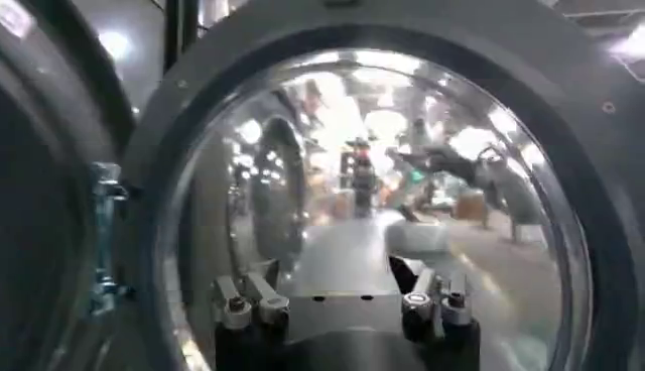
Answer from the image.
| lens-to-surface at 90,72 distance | 35.8 cm. |
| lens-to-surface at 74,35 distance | 33.8 cm. |
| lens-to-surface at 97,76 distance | 36.6 cm. |
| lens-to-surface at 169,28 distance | 48.4 cm. |
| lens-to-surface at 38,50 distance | 30.8 cm. |
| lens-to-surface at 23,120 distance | 30.2 cm. |
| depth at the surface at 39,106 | 31.3 cm. |
